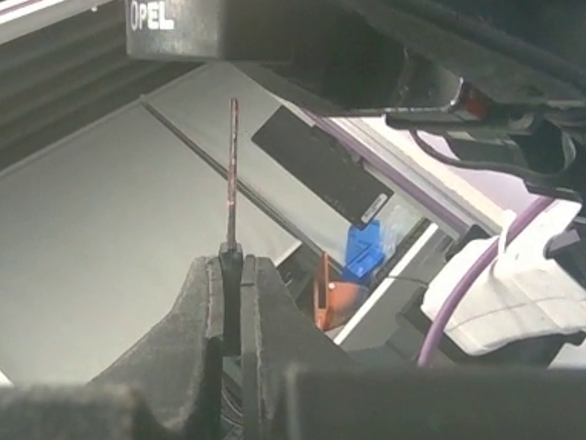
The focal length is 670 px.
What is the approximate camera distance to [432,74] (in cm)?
17.0

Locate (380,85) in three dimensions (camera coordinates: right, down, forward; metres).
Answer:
(0.024, -0.037, 0.183)

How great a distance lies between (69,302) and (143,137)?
993mm

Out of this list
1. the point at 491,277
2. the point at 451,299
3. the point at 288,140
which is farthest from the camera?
the point at 288,140

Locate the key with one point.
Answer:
[233,183]

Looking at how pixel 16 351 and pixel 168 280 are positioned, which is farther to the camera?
pixel 168 280

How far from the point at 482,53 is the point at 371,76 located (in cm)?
6.1

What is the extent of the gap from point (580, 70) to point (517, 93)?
13 millimetres

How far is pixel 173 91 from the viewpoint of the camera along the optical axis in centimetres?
348.4

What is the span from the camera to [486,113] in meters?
0.170

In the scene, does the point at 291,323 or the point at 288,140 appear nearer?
the point at 291,323

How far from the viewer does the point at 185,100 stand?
346.8cm

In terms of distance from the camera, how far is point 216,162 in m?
3.268

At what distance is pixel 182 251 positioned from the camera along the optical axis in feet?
9.459

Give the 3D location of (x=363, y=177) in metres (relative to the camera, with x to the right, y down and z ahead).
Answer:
(0.091, -0.056, 0.882)

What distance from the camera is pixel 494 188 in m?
0.719

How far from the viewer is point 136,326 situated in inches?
101.93

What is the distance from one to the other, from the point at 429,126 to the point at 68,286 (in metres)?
2.596
